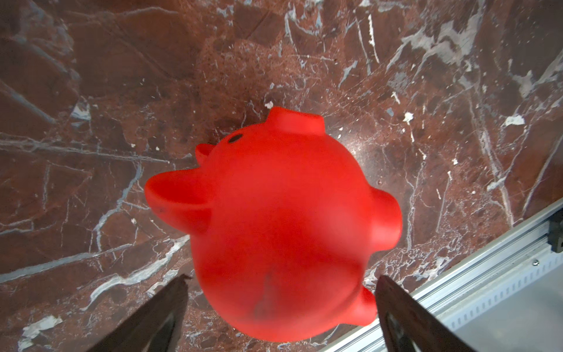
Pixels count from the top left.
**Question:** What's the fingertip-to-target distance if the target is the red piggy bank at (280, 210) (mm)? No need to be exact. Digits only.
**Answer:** 43

